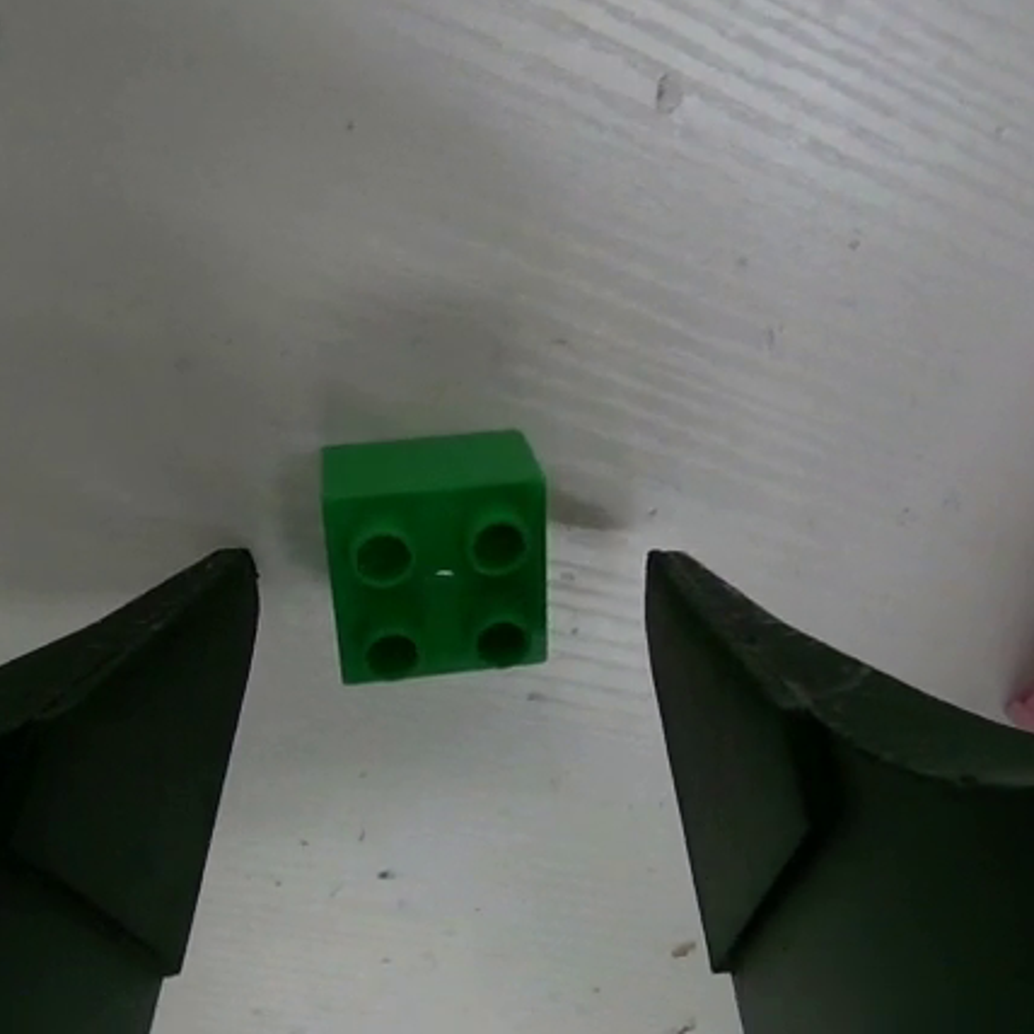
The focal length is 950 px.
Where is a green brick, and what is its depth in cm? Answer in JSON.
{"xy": [433, 520], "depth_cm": 13.1}
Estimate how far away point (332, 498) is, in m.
0.129
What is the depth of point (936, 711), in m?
0.082
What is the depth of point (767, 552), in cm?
16.5
